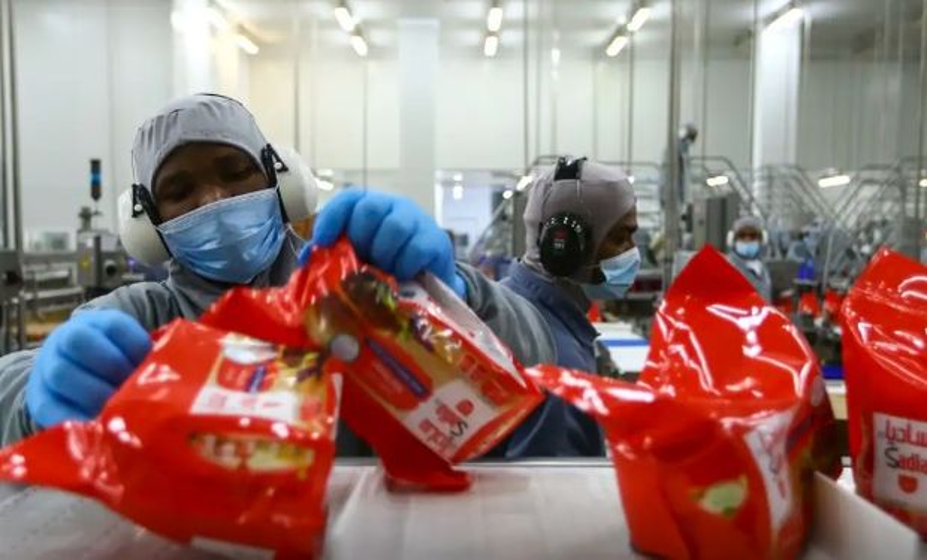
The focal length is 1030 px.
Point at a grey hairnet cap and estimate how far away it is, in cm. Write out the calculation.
Location: (193, 130)
Edge pixels: (132, 148), (253, 117)
Apparent span = sqrt((253 - 132)^2 + (148 - 117)^2) = 125 px
Physical span ≈ 17.4 cm
Depth = focal length * physical span / apparent span = 1030 * 17.4 / 125 = 143.4 cm
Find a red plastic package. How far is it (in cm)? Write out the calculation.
Location: (396, 363)
Edge pixels: (232, 291), (504, 435)
Apparent span = sqrt((504 - 232)^2 + (435 - 291)^2) = 308 px
Physical span ≈ 28.3 cm
Depth = focal length * physical span / apparent span = 1030 * 28.3 / 308 = 94.6 cm
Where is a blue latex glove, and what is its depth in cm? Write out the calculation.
Location: (387, 236)
Edge pixels: (322, 209), (465, 284)
Apparent span = sqrt((465 - 322)^2 + (284 - 209)^2) = 161 px
Physical span ≈ 15.4 cm
Depth = focal length * physical span / apparent span = 1030 * 15.4 / 161 = 98.5 cm
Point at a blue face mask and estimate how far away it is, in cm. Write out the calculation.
Location: (228, 236)
Edge pixels: (169, 250), (281, 224)
Apparent span = sqrt((281 - 169)^2 + (250 - 224)^2) = 115 px
Physical span ≈ 15.8 cm
Depth = focal length * physical span / apparent span = 1030 * 15.8 / 115 = 141.5 cm
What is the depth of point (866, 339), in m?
0.91
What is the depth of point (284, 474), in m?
0.81
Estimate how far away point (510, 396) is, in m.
0.97
